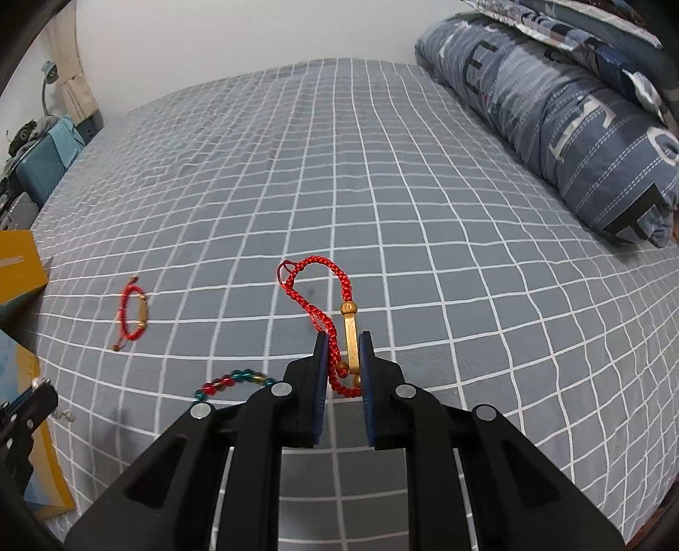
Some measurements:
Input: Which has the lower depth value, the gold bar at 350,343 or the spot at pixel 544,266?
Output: The gold bar at 350,343.
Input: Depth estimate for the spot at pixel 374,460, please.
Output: About 146 mm.
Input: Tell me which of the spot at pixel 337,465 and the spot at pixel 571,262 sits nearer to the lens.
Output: The spot at pixel 337,465.
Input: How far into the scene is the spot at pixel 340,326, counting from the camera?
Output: About 211 mm.
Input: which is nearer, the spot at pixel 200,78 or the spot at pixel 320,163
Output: The spot at pixel 320,163.
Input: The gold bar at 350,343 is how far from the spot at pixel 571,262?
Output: About 310 mm.
